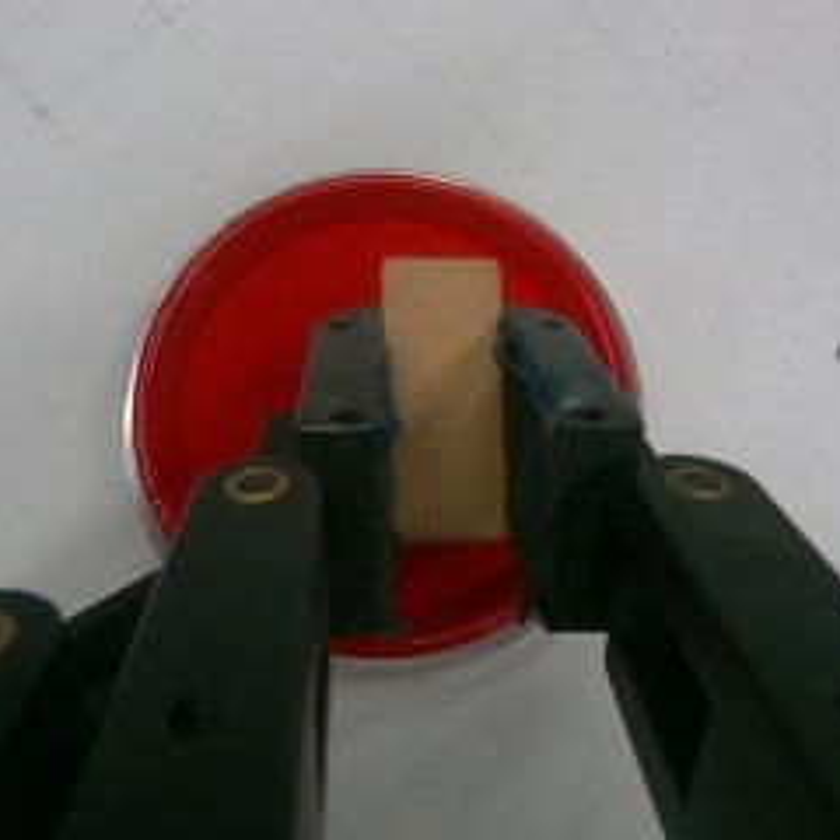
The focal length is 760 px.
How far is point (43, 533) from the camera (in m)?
0.127
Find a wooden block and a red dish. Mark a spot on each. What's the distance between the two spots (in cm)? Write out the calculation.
Wooden block: pixel (442, 292), depth ≈ 10.2 cm
Red dish: pixel (281, 271), depth ≈ 12.3 cm
Difference across the image ≈ 2.6 cm
Depth difference = 12.3 − 10.2 = 2.1 cm
Total distance = √(difference across the image² + depth difference²) = √(2.6² + 2.1²) = 3.3 cm
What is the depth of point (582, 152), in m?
0.142
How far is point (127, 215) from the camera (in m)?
0.139
